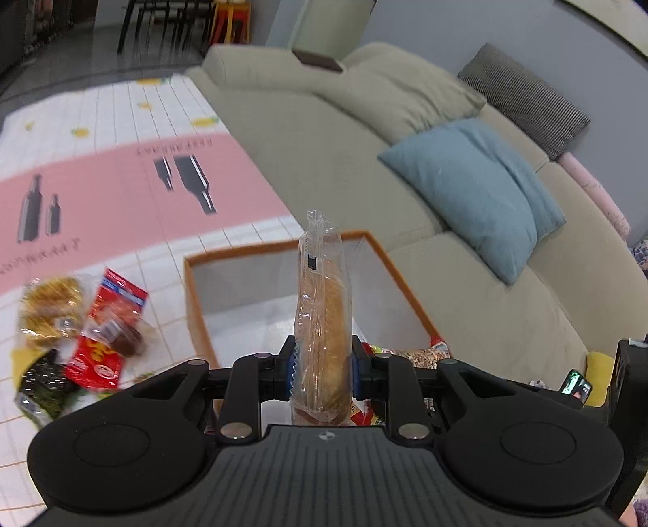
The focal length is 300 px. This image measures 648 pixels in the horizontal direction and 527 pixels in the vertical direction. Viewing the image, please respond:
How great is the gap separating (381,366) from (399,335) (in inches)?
9.68

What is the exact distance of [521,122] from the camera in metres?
0.766

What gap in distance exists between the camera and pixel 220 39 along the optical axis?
6.446 feet

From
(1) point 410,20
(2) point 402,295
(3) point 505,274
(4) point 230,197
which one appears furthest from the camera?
(1) point 410,20

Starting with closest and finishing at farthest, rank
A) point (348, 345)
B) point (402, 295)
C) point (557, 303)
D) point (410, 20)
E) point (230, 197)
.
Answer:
point (348, 345) → point (402, 295) → point (230, 197) → point (557, 303) → point (410, 20)

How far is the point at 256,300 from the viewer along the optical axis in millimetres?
357

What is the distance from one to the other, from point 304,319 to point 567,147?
108.7 centimetres

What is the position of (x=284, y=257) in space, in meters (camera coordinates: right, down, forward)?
(-0.043, -0.015, 0.313)

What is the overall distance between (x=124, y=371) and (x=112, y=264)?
0.148 metres

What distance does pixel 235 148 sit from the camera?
1.864ft

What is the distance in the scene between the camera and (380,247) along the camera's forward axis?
341 mm

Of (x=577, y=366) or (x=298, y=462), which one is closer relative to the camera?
(x=298, y=462)

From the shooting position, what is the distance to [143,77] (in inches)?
63.52

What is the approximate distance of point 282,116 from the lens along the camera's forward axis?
0.729 m

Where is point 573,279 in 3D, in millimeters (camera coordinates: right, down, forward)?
(703, 22, 645)

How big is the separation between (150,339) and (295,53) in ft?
3.863

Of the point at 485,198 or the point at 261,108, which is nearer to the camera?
the point at 485,198

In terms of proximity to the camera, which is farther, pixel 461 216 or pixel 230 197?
pixel 461 216

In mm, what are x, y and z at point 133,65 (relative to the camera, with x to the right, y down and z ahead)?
(-1637, -1763, 1730)

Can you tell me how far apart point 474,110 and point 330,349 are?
0.983m

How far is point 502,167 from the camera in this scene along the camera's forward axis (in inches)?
26.16

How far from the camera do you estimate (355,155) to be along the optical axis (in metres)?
0.691

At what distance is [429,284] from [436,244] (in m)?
0.122
